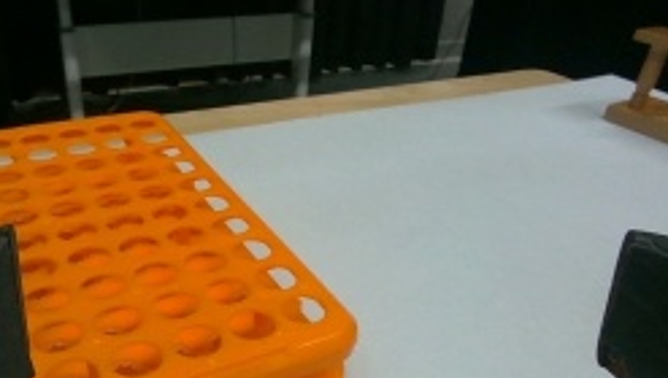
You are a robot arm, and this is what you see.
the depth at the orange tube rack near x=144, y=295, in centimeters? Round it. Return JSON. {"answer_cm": 23}
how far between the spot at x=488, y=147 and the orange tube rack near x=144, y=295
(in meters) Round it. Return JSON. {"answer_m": 0.37}
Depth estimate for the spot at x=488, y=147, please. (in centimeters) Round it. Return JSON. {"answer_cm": 52}
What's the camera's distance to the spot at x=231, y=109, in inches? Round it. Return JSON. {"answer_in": 23}
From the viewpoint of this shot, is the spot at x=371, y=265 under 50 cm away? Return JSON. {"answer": true}
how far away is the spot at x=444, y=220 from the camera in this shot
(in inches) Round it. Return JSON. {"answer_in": 16}
